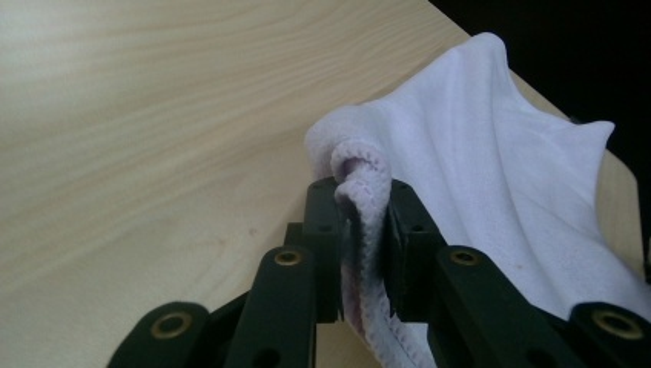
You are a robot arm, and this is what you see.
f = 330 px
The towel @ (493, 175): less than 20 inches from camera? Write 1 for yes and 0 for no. 1
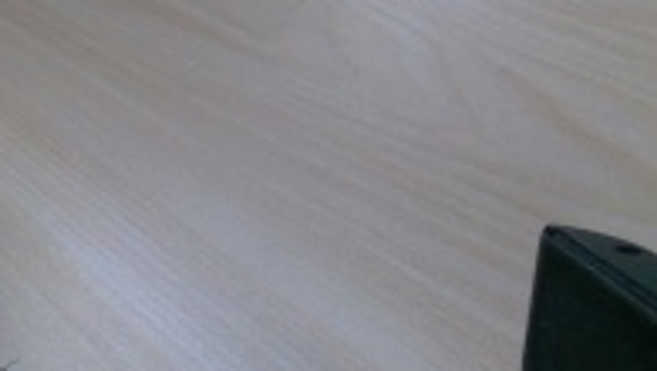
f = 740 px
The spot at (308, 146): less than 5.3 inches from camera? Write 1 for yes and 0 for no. 0
